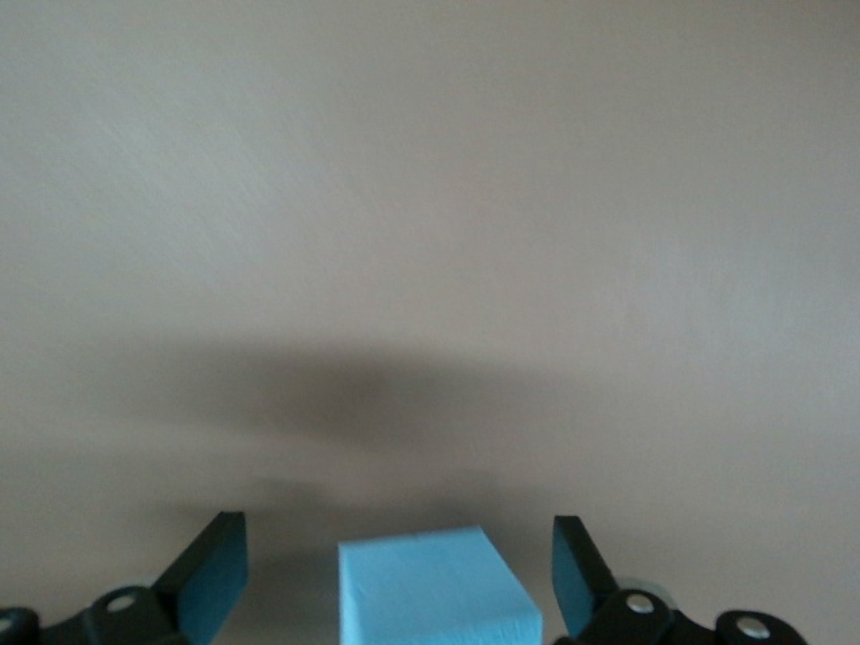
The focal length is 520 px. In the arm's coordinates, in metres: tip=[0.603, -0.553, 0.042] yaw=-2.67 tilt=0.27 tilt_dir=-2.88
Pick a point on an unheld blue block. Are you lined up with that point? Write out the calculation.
Unheld blue block: at (438, 587)
Going straight down, the gripper lands at: (383, 482)
Error right in the image ≈ 0.008 m
Error up in the image ≈ -0.014 m
Image right, in the arm's axes = (cos(yaw), sin(yaw)) = (cos(-2.67), sin(-2.67)) = (-0.891, -0.454)
Image up, in the arm's axes = (-sin(yaw), cos(yaw)) = (0.454, -0.891)
Move = error right × image right + error up × image up = 0.008 × (-0.891, -0.454) + (-0.014) × (0.454, -0.891) = (-0.013, 0.009) m
Target = tip + move = (0.603, -0.553) + (-0.013, 0.009) = (0.590, -0.544) m
Length of the move = √((-0.013)² + 0.009²) = 0.016 m
Lined up (within 0.02 m)? 0.016 < 0.02, so yes
